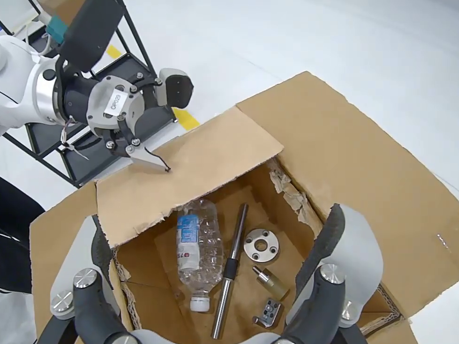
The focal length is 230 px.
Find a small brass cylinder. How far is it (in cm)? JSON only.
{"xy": [272, 281], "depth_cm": 34.4}
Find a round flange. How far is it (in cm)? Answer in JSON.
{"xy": [261, 244], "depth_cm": 37.6}
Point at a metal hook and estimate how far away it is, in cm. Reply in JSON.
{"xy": [270, 311], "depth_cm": 32.6}
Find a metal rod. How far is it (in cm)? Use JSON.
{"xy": [231, 270], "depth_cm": 36.1}
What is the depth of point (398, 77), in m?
1.250
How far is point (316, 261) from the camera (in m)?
0.088
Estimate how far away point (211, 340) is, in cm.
33.7
